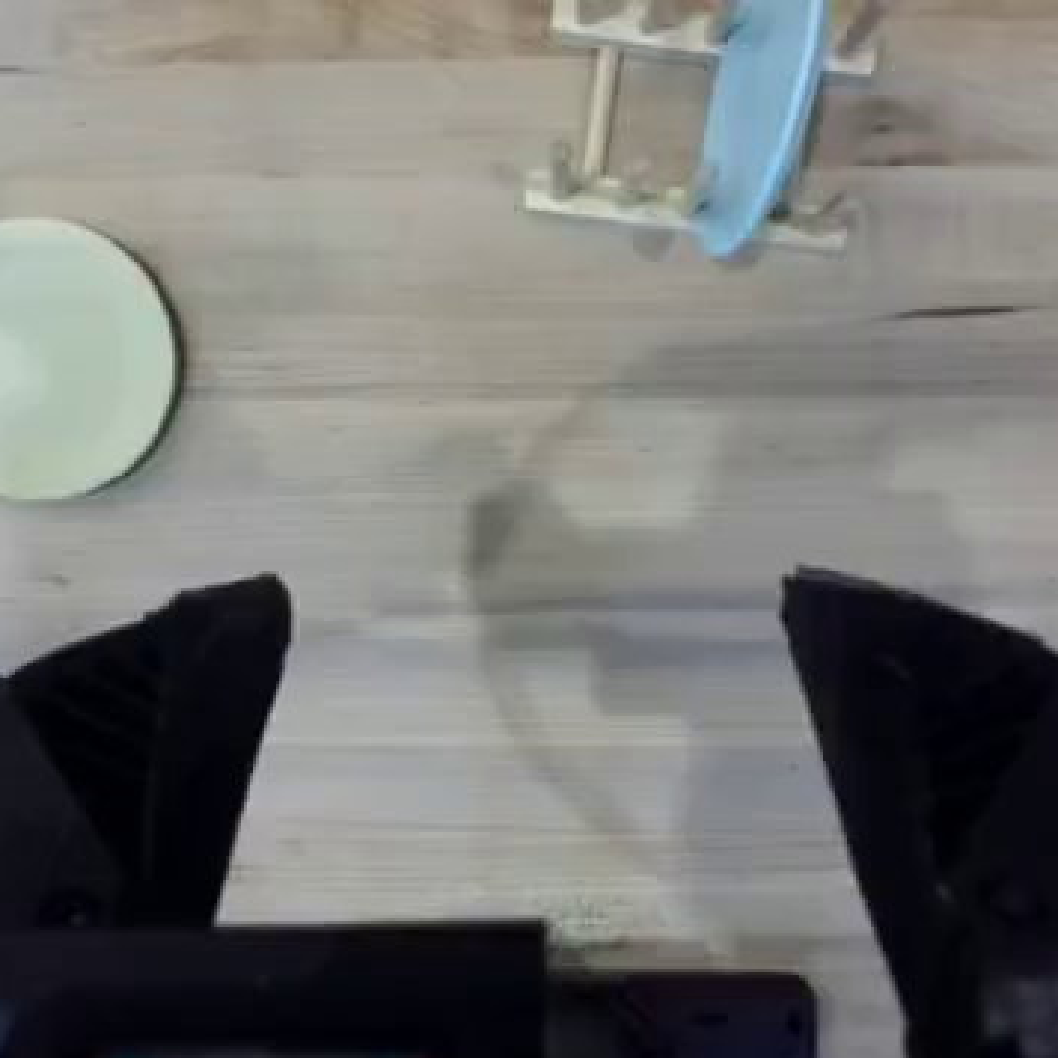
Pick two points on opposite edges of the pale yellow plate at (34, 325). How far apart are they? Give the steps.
Real size ≈ 11.4 cm
Opposite edges: (38, 221), (38, 497)
Size in pixels = 497 − 221 = 276 px
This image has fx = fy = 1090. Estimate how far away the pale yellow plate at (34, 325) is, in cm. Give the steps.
Distance = focal length × real size ÷ size in pixels = 1090 × 11.4 ÷ 276 = 45.0 cm
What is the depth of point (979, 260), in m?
0.44
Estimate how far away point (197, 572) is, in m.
0.46
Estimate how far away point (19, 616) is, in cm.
46.2
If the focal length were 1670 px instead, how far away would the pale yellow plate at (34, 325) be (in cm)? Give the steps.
Distance = focal length × real size ÷ size in pixels = 1670 × 11.4 ÷ 276 = 69.0 cm
